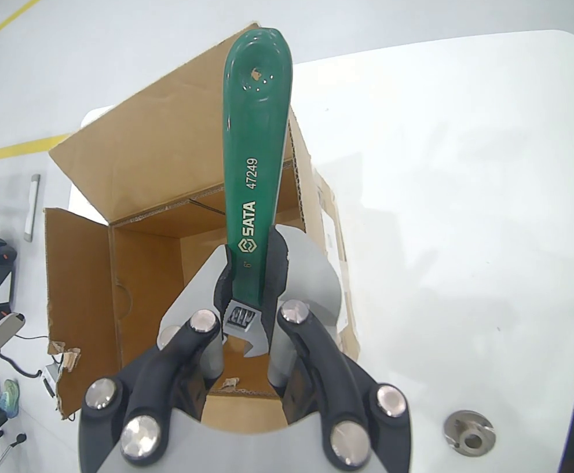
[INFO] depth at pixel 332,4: 1.157 meters
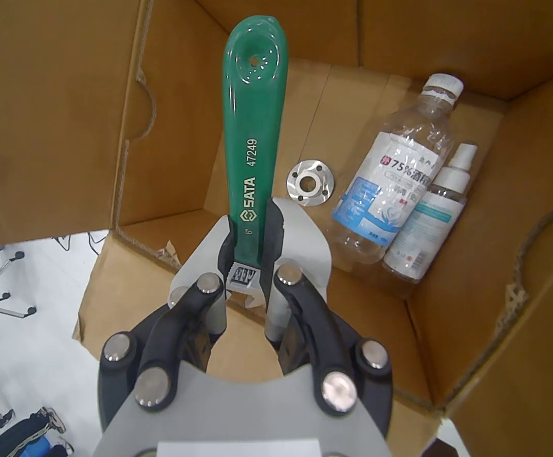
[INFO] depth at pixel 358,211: 0.232 meters
